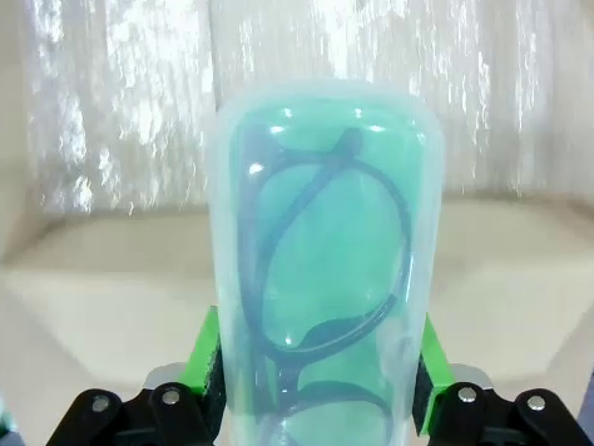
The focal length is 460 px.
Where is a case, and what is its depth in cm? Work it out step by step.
Pixel: (323, 287)
Edge pixels: (218, 284), (429, 288)
Size in pixels = √((429 - 218)² + (288 - 284)²) = 211 px
True size ≈ 6.0 cm
Depth = focal length · true size / size in pixels = 460 · 6.0 / 211 = 13.1 cm
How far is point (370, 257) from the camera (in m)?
0.122
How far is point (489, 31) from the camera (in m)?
0.244
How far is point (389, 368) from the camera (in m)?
0.128
